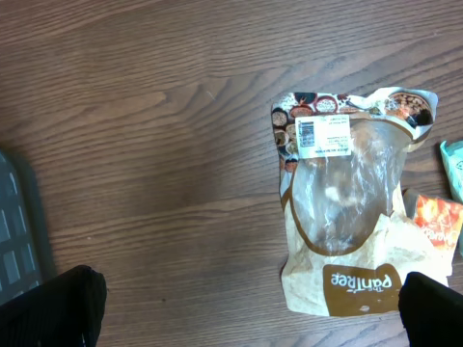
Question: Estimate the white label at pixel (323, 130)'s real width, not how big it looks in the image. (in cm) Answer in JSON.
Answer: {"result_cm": 4.7}

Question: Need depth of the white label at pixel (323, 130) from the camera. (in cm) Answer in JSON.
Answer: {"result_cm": 28.6}

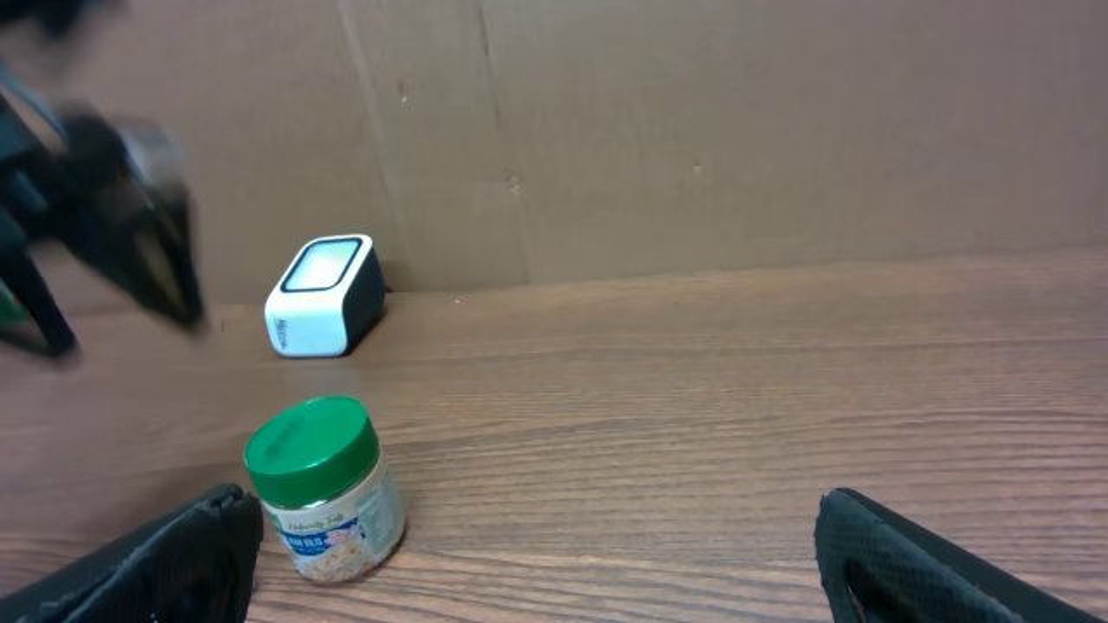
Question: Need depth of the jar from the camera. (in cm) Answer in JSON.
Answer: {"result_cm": 28.3}

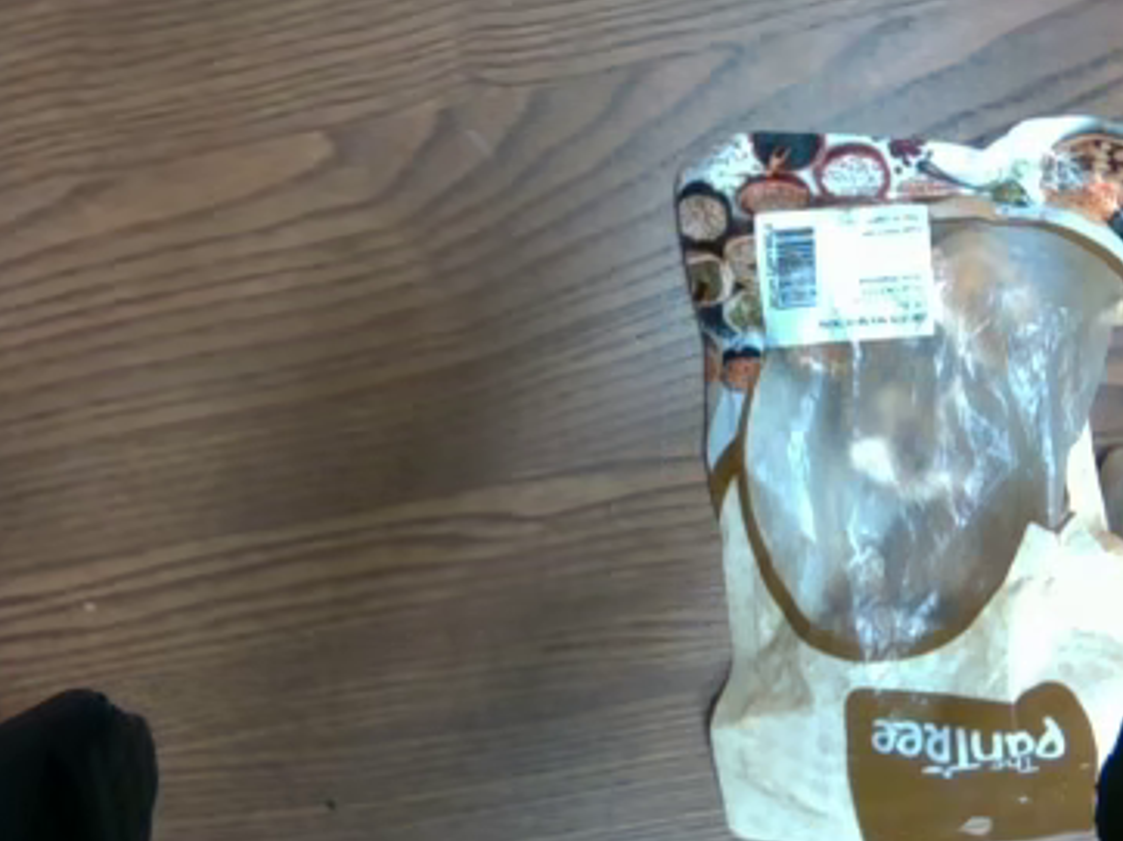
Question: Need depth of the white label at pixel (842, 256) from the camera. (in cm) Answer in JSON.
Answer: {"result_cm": 28.6}

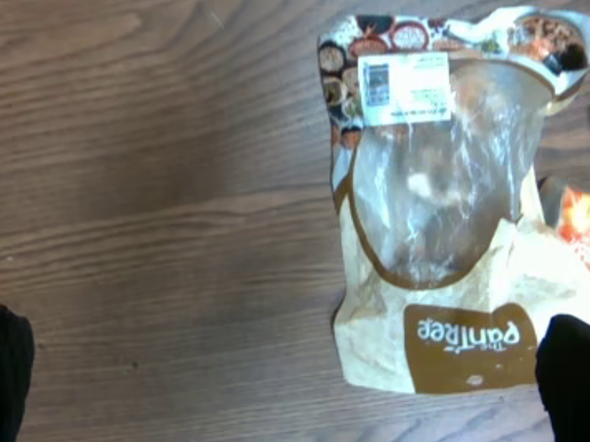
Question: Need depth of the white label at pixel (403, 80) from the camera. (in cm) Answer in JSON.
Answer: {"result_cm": 29.4}

